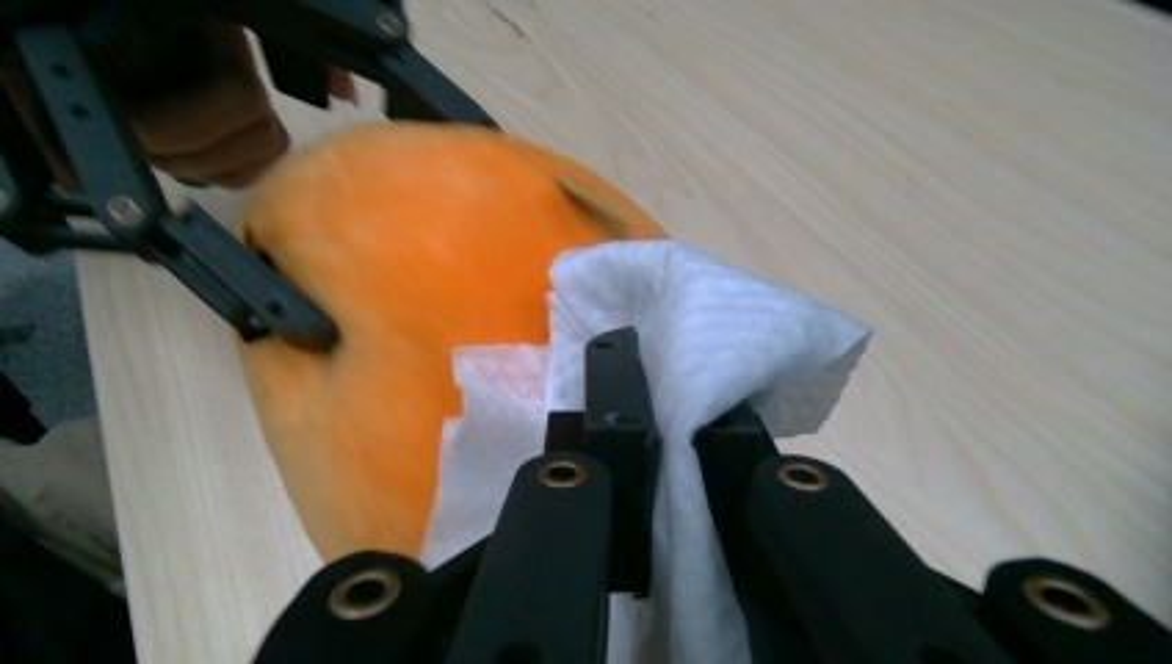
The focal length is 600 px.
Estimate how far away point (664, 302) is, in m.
0.10
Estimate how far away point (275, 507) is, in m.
0.20
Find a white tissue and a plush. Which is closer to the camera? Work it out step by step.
White tissue: at (742, 341), depth: about 9.2 cm
Plush: at (413, 219), depth: about 13.3 cm
Compare the depths: 9.2 < 13.3
Answer: white tissue
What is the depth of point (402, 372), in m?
0.13
